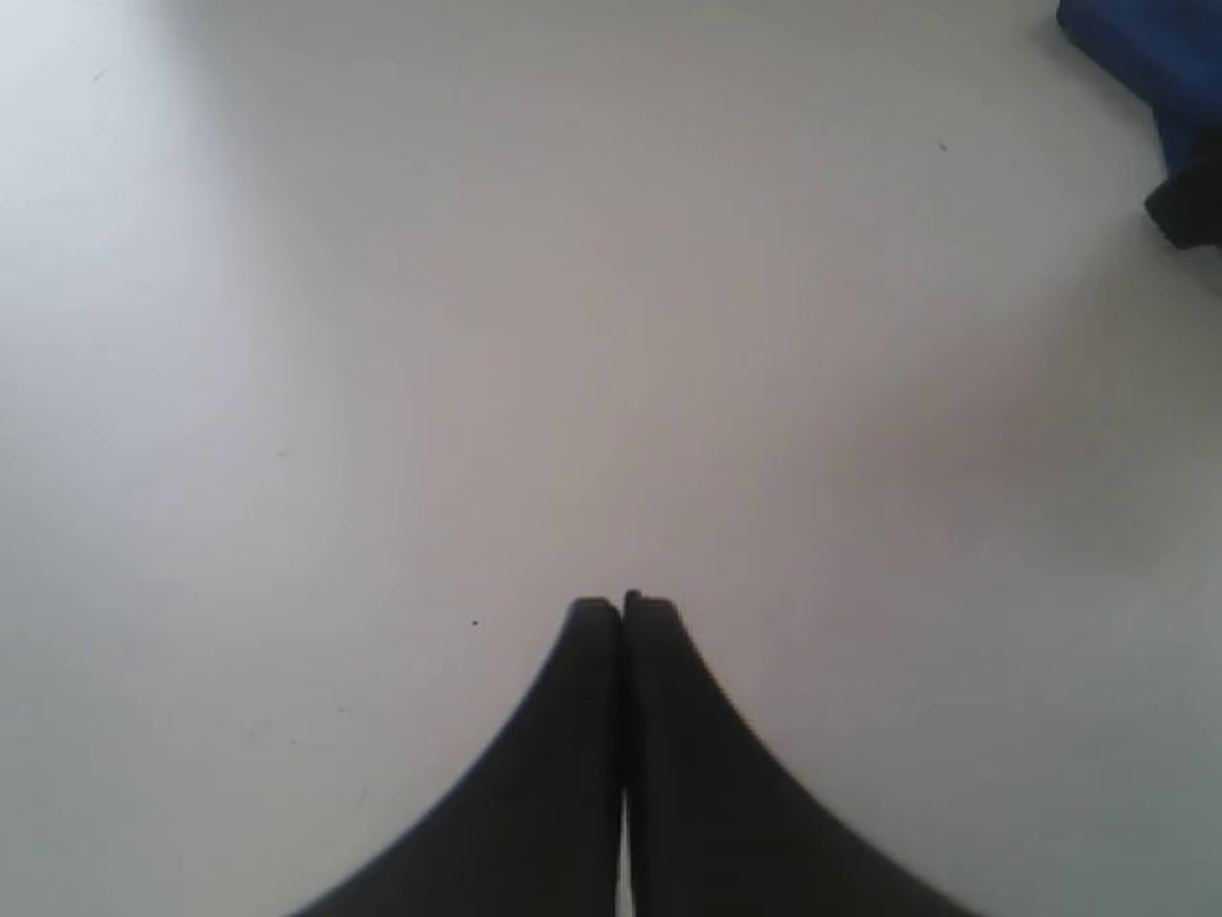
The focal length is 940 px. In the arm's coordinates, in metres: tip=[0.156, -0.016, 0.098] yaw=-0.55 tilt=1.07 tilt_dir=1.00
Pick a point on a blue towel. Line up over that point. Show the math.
Blue towel: pixel (1156, 50)
Where the gripper would land: (597, 901)
Offset right in the image ≈ 0.221 m
Offset up in the image ≈ 0.305 m
Image right, in the arm's axes = (cos(yaw), sin(yaw)) = (cos(-0.55), sin(-0.55)) = (0.853, -0.523)
Image up, in the arm's axes = (-sin(yaw), cos(yaw)) = (0.523, 0.853)
Move = offset right × image right + offset up × image up = 0.221 × (0.853, -0.523) + 0.305 × (0.523, 0.853) = (0.348, 0.145) m
Target = tip + move = (0.156, -0.016) + (0.348, 0.145) = (0.504, 0.129) m
Distance to move = √(0.348² + 0.145²) = 0.377 m
Lined up before the move (within 0.02 m)? 0.377 ≥ 0.02, so no
